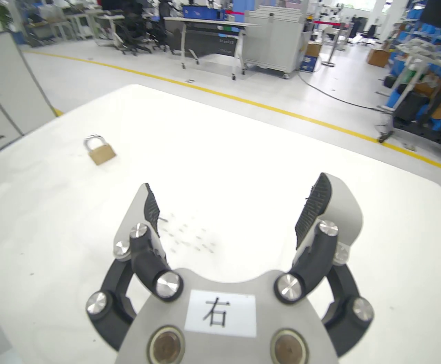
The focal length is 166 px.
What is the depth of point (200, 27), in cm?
266.2
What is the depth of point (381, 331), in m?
0.172
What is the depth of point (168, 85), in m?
2.482
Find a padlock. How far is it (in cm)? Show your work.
Pixel: (99, 153)
Edges: (88, 155), (107, 142)
Size in pixels = √((107 − 88)² + (155 − 142)²) = 23 px
Real size ≈ 4.4 cm
Distance from the camera = focal length × real size / size in pixels = 166 × 4.4 / 23 = 31.8 cm
